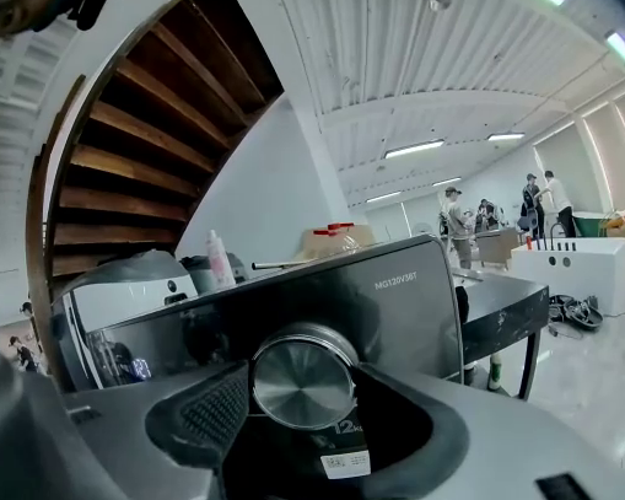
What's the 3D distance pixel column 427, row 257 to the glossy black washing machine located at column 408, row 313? 0.04 meters
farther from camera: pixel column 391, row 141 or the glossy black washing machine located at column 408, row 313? pixel column 391, row 141
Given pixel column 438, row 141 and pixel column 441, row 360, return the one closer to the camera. pixel column 441, row 360
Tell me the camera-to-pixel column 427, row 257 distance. 0.10 meters
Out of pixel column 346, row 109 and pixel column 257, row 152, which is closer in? pixel column 257, row 152
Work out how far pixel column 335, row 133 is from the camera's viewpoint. 2.69 meters
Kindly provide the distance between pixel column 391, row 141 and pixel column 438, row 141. 0.89 meters
